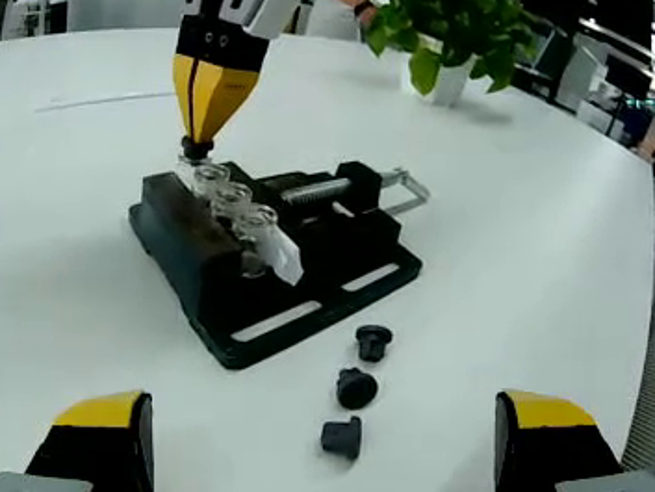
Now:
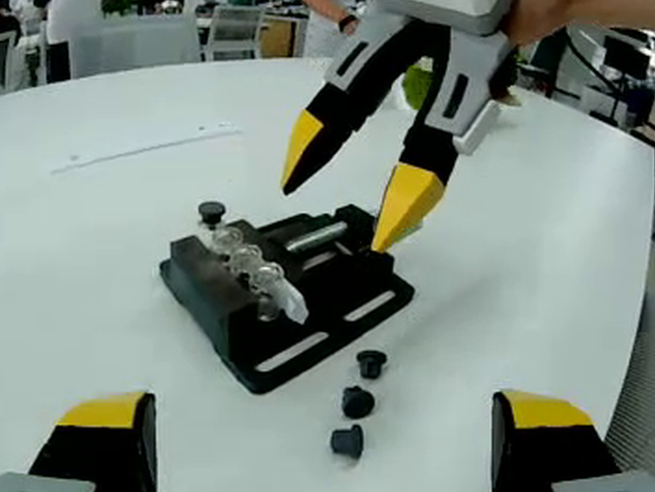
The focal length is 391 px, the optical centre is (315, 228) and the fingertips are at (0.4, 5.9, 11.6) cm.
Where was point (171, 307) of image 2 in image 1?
[137, 256]
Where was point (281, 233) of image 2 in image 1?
[274, 183]
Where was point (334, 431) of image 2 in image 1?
[327, 423]
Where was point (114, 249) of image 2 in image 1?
[86, 190]
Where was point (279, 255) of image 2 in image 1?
[271, 201]
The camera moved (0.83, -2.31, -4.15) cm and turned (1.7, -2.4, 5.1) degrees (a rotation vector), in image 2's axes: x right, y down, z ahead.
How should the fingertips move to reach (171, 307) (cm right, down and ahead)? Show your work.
Match in image 1: (137, 256)
Lens distortion: too large to triangulate
Estimated depth ≈ 25.9 cm
Right of the camera ≈ -10.1 cm
Down from the camera ≈ 5.5 cm
From the fingertips = (right, down, depth) - fingertips = (-10.1, 5.5, 25.9) - (0.4, 5.9, 11.6) = (-10.5, -0.4, 14.3) cm
Between the fingers? no
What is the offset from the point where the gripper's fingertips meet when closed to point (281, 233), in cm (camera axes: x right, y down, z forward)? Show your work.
Match in image 1: (274, 183)
Lens distortion: small
Corrected for the turn = (274, 183) rotated by (-1.7, 2.4, -5.1) degrees = (287, 198)
Shift in y = 198 - 233 = -35 px
Pixels from centre = 198 - 228 = -30 px
Depth = (focal length × move down - pixels from centre × move ahead) / shift = (391 × (-2.31) - (-30) × (-4.15)) / (-35) = (-903.21 - 124.5) / (-35) = -1027.71 / (-35) = 29.4 cm
Right of the camera = (x - centre x) × depth / focal length = (281 - 315) × 29.4 / 391 = -2.6 cm
Down from the camera = (y - centre y) × depth / focal length = (233 - 228) × 29.4 / 391 = 0.4 cm
From the fingertips = (right, down, depth) - fingertips = (-2.6, 0.4, 29.4) - (0.4, 5.9, 11.6) = (-3.0, -5.5, 17.8) cm
Between the fingers? no
